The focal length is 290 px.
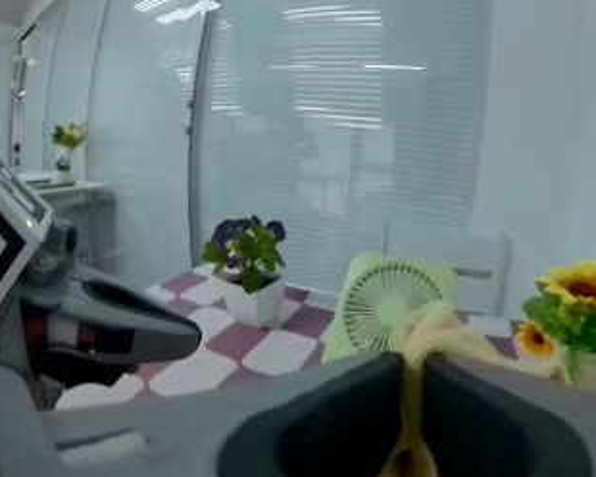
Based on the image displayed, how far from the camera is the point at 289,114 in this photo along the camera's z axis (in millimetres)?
939

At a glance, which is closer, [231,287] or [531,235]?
[231,287]

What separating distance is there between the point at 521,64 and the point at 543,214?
1.387 feet

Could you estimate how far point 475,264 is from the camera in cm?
68.4

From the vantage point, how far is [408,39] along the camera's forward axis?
683mm

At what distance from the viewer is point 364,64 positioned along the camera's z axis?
2.529ft

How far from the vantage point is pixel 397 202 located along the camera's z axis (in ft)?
2.655

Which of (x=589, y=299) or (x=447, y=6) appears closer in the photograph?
(x=589, y=299)

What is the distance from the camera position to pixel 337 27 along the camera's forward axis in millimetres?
792

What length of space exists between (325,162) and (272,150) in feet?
0.687

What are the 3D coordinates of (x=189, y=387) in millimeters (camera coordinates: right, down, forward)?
(-128, 162, 323)

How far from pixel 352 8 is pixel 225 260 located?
0.849m

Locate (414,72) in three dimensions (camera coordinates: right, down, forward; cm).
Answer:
(30.0, -47.9, 69.7)

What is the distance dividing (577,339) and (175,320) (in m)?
0.358

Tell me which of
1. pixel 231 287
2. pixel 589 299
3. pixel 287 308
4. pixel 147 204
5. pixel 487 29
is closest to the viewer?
pixel 589 299

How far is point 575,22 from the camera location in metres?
0.393

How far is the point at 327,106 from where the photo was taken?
0.862 meters

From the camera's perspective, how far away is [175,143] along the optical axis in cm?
122.9

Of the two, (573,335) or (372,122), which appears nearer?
(573,335)

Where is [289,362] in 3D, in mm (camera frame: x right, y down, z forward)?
(-17, 153, 364)

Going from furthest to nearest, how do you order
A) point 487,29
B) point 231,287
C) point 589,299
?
point 487,29, point 231,287, point 589,299

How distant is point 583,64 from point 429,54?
437 millimetres

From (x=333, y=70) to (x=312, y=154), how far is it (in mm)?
277
